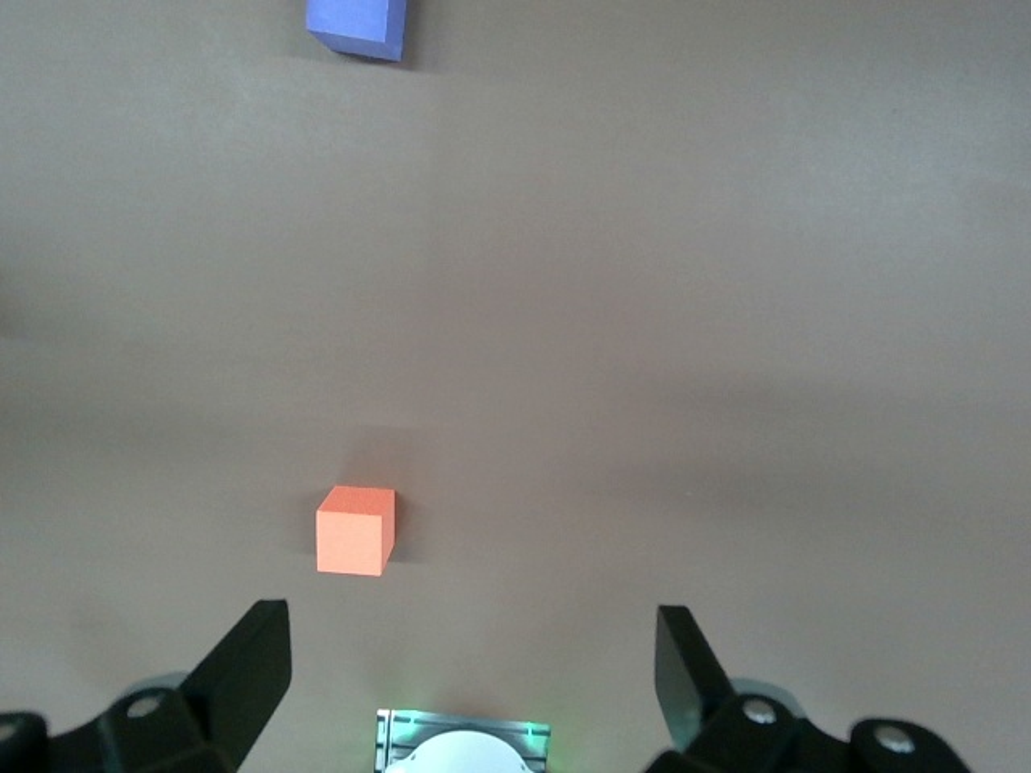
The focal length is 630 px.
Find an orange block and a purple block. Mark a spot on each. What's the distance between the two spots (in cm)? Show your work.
Orange block: at (355, 530), depth: about 56.9 cm
Purple block: at (358, 28), depth: about 45.8 cm
Difference across the image: about 39.8 cm
Depth difference = 56.9 - 45.8 = 11.1 cm
Straight-line distance = sqrt(difference across the image^2 + depth difference^2) = sqrt(39.8^2 + 11.1^2) = 41.3 cm
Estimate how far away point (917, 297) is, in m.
0.57
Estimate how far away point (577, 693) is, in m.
0.69
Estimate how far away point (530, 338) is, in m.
0.58
